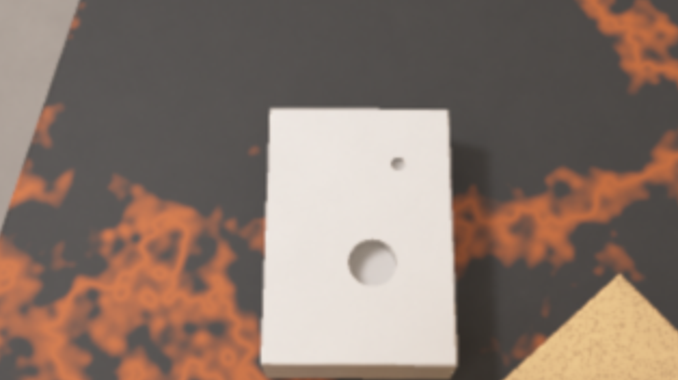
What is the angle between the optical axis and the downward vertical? approximately 20 degrees
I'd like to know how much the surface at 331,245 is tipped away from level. approximately 0 degrees
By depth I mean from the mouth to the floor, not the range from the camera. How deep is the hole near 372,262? approximately 0.7 cm
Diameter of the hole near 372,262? approximately 1.5 cm
